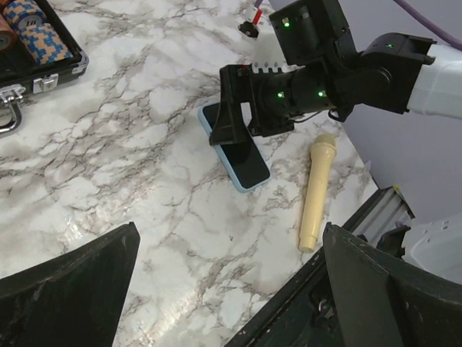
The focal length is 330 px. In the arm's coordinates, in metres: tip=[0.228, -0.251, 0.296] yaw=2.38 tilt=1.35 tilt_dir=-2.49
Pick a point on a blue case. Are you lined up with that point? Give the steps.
Blue case: pixel (205, 125)
Where the gripper would land if it went straight down: (90, 297)
Gap right in the picture ≈ 0.120 m
Gap up in the picture ≈ 0.262 m
Picture right, in the arm's axes = (cos(yaw), sin(yaw)) = (cos(2.38), sin(2.38)) = (-0.724, 0.690)
Picture up, in the arm's axes = (-sin(yaw), cos(yaw)) = (-0.690, -0.724)
Move = gap right × picture right + gap up × picture up = 0.120 × (-0.724, 0.690) + 0.262 × (-0.690, -0.724) = (-0.268, -0.107) m
New position = tip + move = (0.228, -0.251) + (-0.268, -0.107) = (-0.040, -0.358) m
Length of the move = √((-0.268)² + (-0.107)²) = 0.289 m
Lined up (within 0.02 m)? 0.289 ≥ 0.02, so no
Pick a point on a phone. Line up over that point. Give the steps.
Phone: pixel (247, 170)
Where the gripper would land if it went straight down: (90, 297)
Gap right in the picture ≈ 0.195 m
Gap up in the picture ≈ 0.205 m
Picture right, in the arm's axes = (cos(yaw), sin(yaw)) = (cos(2.38), sin(2.38)) = (-0.724, 0.690)
Picture up, in the arm's axes = (-sin(yaw), cos(yaw)) = (-0.690, -0.724)
Move = gap right × picture right + gap up × picture up = 0.195 × (-0.724, 0.690) + 0.205 × (-0.690, -0.724) = (-0.283, -0.014) m
New position = tip + move = (0.228, -0.251) + (-0.283, -0.014) = (-0.055, -0.265) m
Length of the move = √((-0.283)² + (-0.014)²) = 0.283 m
Lined up before moving (within 0.02 m)? 0.283 ≥ 0.02, so no
